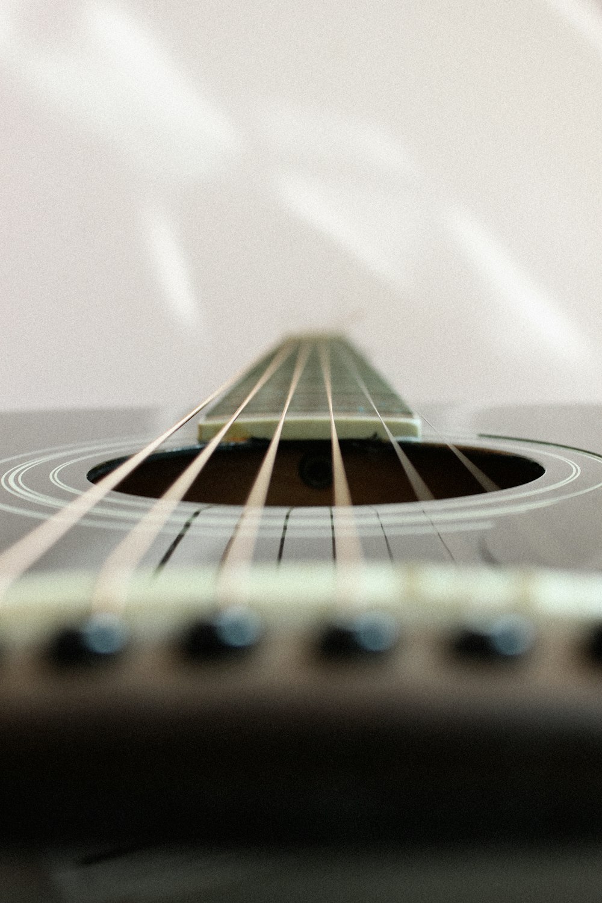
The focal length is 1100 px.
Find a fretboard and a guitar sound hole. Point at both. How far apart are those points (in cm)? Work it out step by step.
Fretboard: at (314, 398), depth ≈ 28.3 cm
Guitar sound hole: at (315, 472), depth ≈ 25.7 cm
Offset in the image plane ≈ 1.9 cm
Depth offset = 28.3 − 25.7 = 2.6 cm
Straight-line distance = √(offset in the image plane² + depth offset²) = √(1.9² + 2.6²) = 3.2 cm
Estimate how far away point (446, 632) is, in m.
0.127
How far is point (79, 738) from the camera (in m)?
0.122
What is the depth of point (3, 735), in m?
0.122
